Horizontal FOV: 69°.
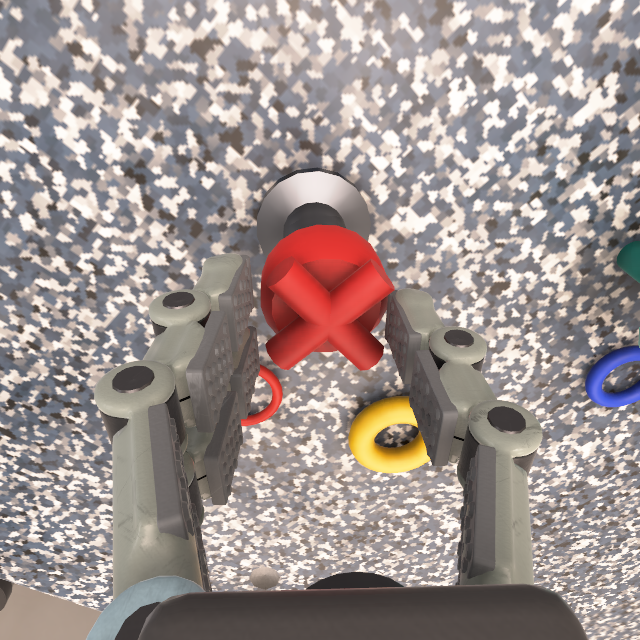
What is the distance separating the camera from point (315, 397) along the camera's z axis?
0.895 ft

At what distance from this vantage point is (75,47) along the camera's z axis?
17.1 cm

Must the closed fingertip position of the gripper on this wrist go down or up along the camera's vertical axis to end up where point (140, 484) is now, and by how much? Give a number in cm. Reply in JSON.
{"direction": "down", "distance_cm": 2.3}

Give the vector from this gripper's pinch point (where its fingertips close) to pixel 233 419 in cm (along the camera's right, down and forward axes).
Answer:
(-2.4, 2.4, -2.3)

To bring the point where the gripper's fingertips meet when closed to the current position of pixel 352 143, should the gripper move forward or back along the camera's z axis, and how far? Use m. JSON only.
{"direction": "forward", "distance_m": 0.051}

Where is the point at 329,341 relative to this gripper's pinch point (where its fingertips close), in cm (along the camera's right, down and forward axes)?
(0.3, 0.4, 0.2)

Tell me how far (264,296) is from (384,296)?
4.0 cm

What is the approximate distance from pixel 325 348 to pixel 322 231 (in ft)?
0.131

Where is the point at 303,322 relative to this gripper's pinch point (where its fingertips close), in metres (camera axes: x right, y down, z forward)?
(-0.006, -0.002, -0.001)

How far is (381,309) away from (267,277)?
1.55 inches

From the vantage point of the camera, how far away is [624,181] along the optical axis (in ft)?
0.703

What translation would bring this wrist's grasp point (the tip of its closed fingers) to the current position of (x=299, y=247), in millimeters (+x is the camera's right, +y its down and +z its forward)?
(-7, -25, -1)

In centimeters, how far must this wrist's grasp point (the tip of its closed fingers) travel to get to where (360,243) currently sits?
3.0

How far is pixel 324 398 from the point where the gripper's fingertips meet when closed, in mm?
135

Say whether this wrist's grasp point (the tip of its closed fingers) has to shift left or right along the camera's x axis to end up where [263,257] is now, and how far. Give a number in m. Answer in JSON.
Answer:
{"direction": "left", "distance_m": 0.028}

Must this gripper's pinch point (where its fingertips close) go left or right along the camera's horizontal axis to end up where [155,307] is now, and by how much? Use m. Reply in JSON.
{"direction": "left", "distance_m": 0.041}

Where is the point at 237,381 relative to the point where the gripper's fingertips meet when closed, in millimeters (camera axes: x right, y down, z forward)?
(-24, 15, -12)

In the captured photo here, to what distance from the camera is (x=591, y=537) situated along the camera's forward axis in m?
0.376

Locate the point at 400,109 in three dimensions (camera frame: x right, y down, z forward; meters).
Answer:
(0.033, -0.087, 0.191)

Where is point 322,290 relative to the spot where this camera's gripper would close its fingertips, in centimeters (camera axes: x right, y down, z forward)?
(0.0, -1.2, -0.5)
